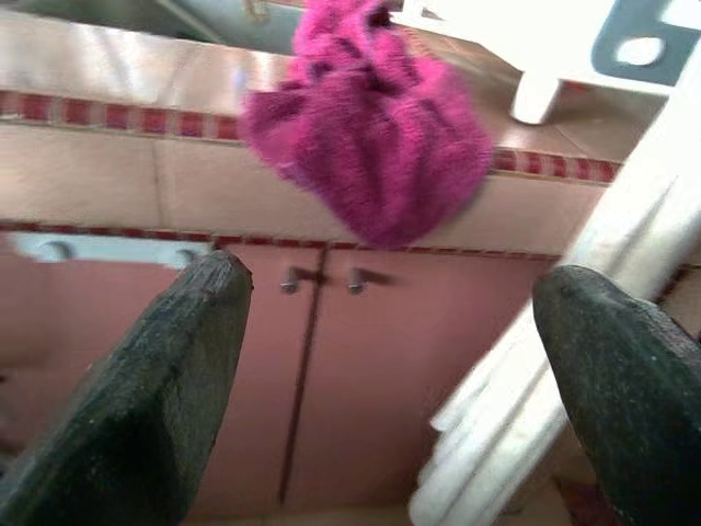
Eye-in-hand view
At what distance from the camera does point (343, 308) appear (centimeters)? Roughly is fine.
Close to 41 cm.

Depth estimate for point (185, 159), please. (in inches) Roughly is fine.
Close to 10 in.

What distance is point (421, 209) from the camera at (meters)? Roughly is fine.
Depth: 0.28 m.

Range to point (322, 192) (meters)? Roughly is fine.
Estimated at 0.25 m.

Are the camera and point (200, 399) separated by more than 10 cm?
no

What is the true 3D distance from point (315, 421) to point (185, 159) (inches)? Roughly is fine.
That's roughly 16 in.

